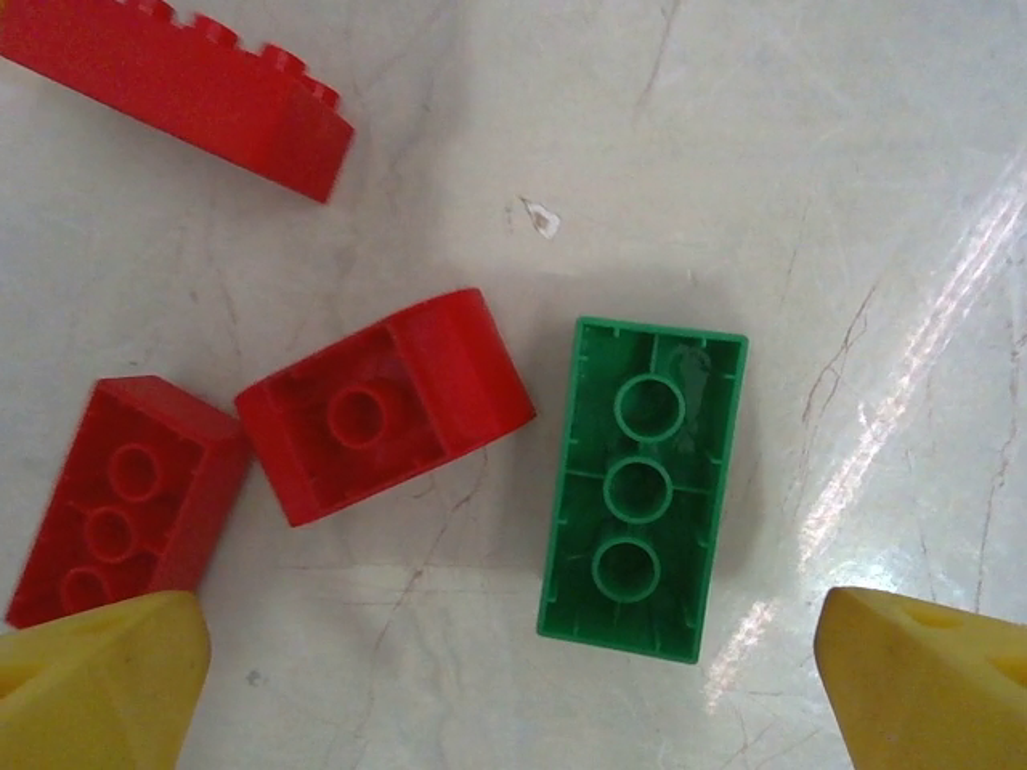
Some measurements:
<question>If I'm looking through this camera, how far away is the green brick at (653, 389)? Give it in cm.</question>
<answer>Roughly 12.7 cm</answer>
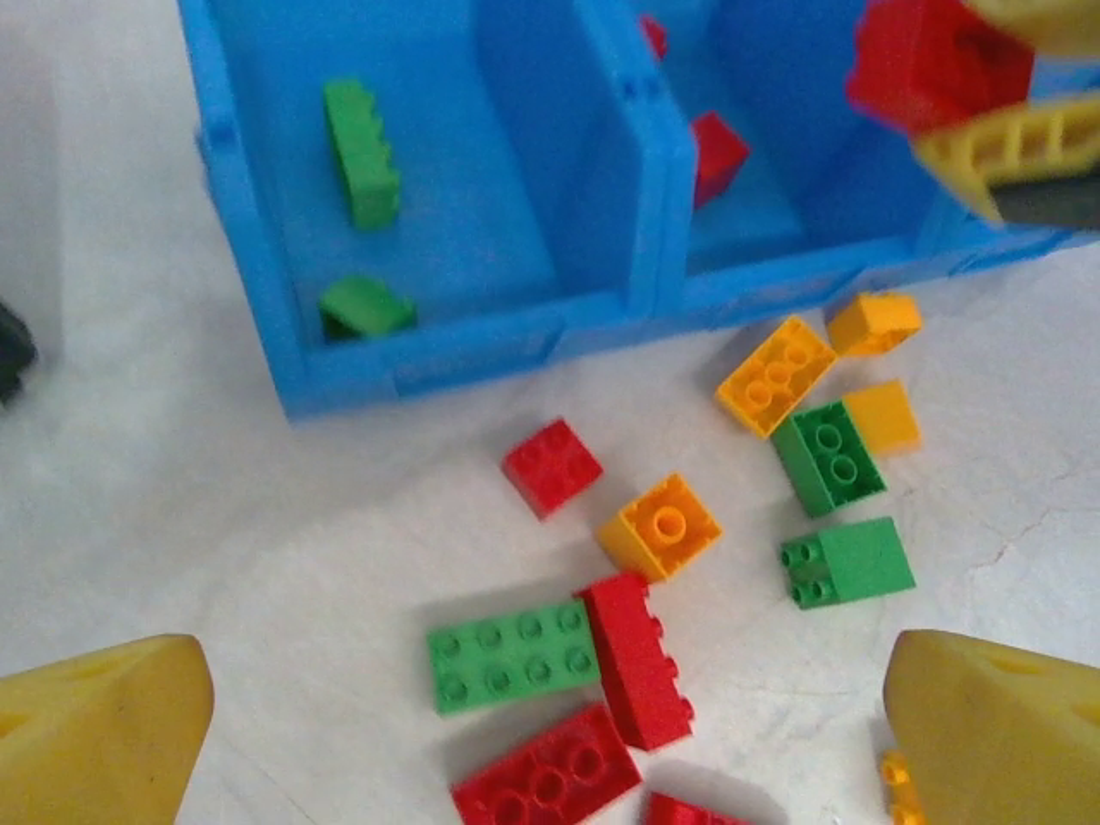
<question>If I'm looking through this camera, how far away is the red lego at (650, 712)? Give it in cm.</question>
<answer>Roughly 24.8 cm</answer>
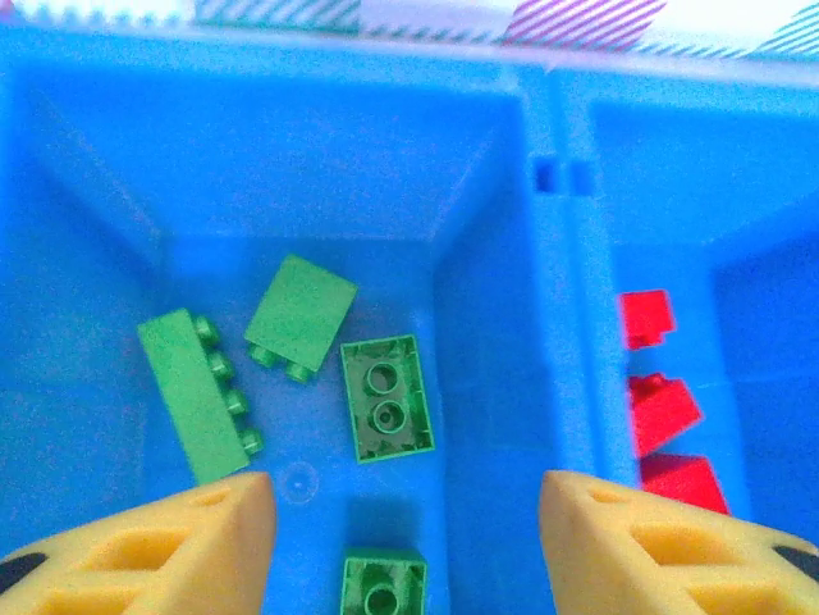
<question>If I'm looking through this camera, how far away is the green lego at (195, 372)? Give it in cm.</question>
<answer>Roughly 18.5 cm</answer>
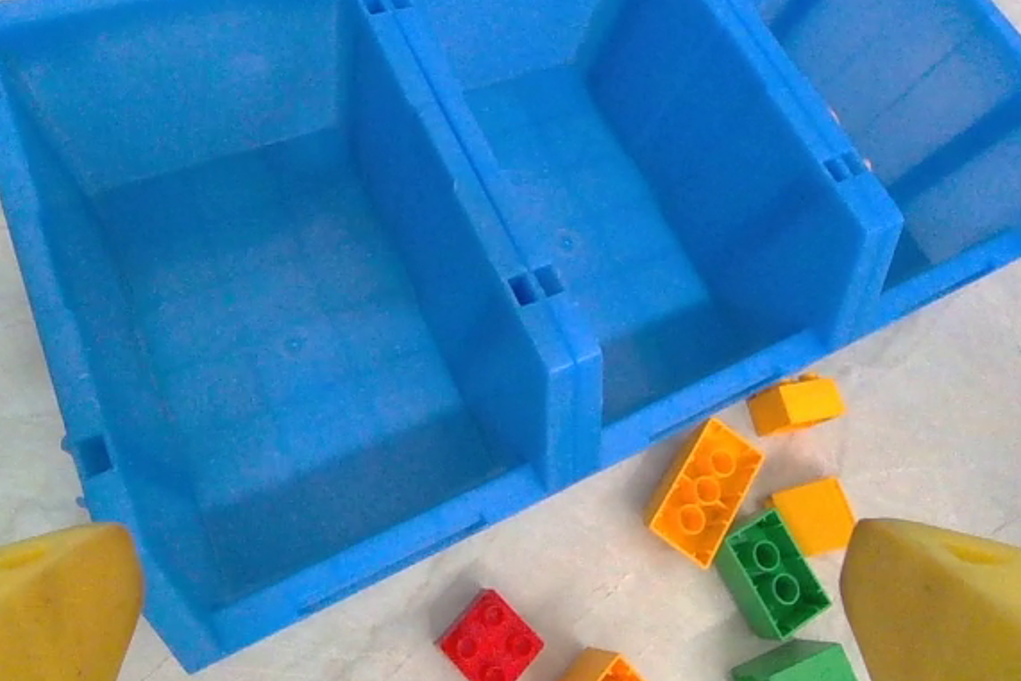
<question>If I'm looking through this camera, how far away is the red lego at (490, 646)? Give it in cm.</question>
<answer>Roughly 28.4 cm</answer>
